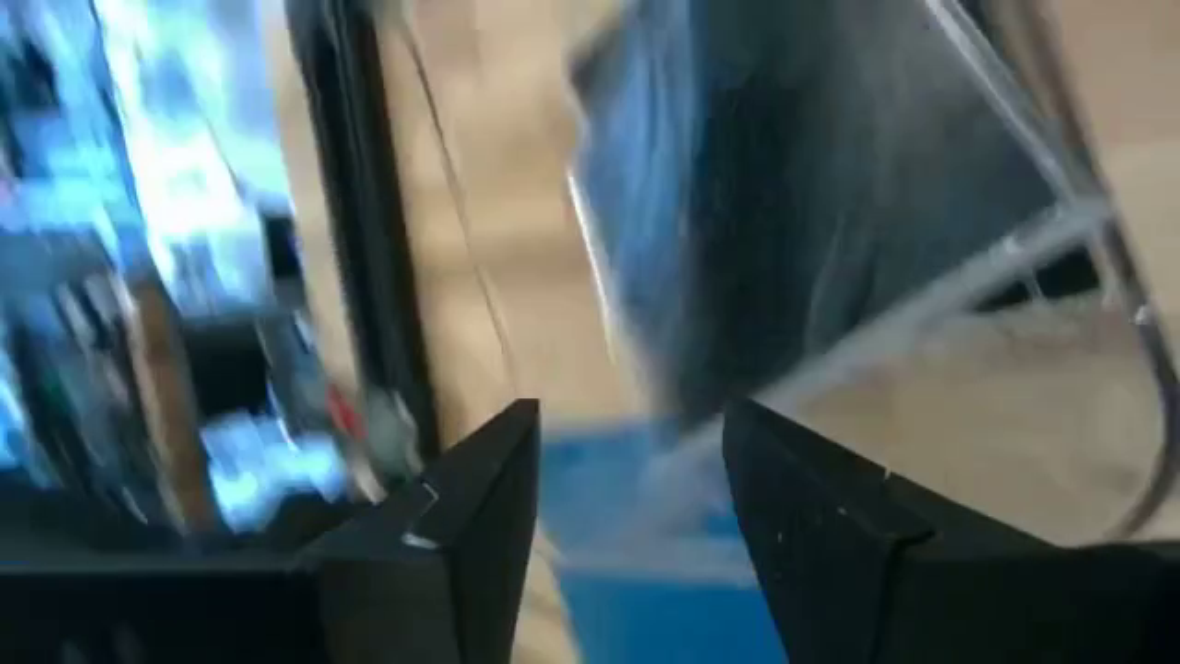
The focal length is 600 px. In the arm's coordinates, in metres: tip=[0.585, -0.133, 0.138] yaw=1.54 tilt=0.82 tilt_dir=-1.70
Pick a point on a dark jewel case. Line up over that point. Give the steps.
Dark jewel case: pixel (832, 203)
Where the gripper would land: (921, 311)
Offset right in the image ≈ -0.035 m
Offset up in the image ≈ 0.034 m
Image right, in the arm's axes = (cos(yaw), sin(yaw)) = (cos(1.54), sin(1.54)) = (0.031, 1.000)
Image up, in the arm's axes = (-sin(yaw), cos(yaw)) = (-1.000, 0.031)
Move = offset right × image right + offset up × image up = -0.035 × (0.031, 1.000) + 0.034 × (-1.000, 0.031) = (-0.035, -0.034) m
Goal = tip + move = (0.585, -0.133) + (-0.035, -0.034) = (0.550, -0.167) m
Length of the move = √((-0.035)² + (-0.034)²) = 0.049 m
Lined up before the move (within 0.02 m)? 0.049 ≥ 0.02, so no
